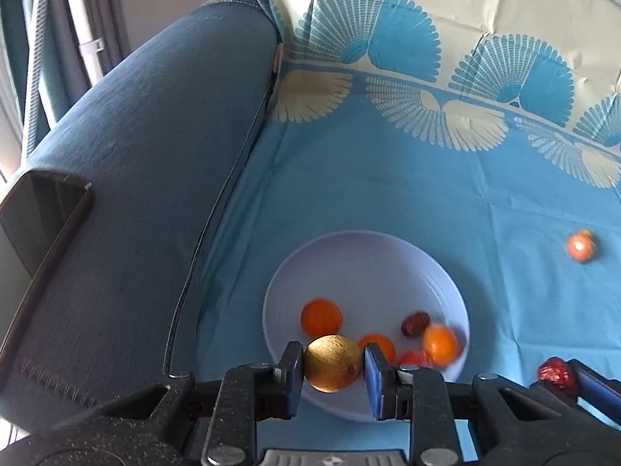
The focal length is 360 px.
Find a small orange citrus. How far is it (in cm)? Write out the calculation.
Position in the image: (322, 316)
Edges: (300, 322), (342, 313)
Apparent span = √((342 − 300)² + (322 − 313)²) = 43 px
Physical span ≈ 3.9 cm
Depth = focal length × physical span ÷ apparent span = 360 × 3.9 ÷ 43 = 32.7 cm
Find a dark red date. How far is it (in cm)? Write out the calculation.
Position in the image: (415, 324)
Edges: (404, 335), (427, 312)
Apparent span = √((427 − 404)² + (335 − 312)²) = 33 px
Physical span ≈ 3.1 cm
Depth = focal length × physical span ÷ apparent span = 360 × 3.1 ÷ 33 = 33.8 cm
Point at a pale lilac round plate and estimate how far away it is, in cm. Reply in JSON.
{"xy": [370, 255], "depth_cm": 38.4}
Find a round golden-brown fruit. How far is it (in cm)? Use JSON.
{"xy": [332, 363], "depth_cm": 13.3}
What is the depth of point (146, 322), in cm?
24.0
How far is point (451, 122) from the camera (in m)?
0.577
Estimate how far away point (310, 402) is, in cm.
29.4
